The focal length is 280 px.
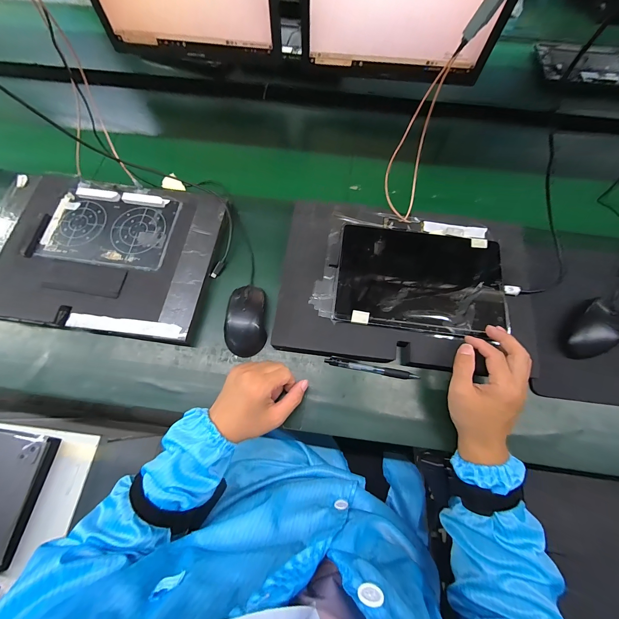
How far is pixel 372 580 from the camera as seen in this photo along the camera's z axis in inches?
9.55

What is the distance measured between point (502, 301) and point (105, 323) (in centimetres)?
59.7

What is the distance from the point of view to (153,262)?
438 mm

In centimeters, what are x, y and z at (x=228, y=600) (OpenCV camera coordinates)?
(-7.0, 25.0, 23.7)

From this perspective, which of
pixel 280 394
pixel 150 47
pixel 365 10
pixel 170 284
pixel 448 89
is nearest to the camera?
pixel 280 394

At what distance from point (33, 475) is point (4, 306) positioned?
0.27 meters

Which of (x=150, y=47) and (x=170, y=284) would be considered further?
(x=150, y=47)

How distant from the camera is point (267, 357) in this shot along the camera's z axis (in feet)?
1.39

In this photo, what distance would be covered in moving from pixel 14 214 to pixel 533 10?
1.46m

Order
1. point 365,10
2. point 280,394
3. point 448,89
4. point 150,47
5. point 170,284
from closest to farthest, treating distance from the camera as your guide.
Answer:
point 280,394, point 170,284, point 365,10, point 150,47, point 448,89

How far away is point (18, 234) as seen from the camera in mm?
447

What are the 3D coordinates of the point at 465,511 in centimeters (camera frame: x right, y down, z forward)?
(19.6, 25.3, 34.5)

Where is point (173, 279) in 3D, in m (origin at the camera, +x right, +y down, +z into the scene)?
(-0.213, -0.047, 0.432)

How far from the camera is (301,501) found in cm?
38.6

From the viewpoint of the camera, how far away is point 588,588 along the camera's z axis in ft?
1.84

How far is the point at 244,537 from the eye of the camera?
327mm

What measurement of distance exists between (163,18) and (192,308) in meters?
0.59

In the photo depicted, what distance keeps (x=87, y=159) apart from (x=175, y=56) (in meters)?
0.29

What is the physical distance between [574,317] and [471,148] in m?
0.44

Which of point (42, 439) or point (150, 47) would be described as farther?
point (150, 47)

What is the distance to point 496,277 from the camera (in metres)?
0.43

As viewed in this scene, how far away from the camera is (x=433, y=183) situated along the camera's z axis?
559 millimetres
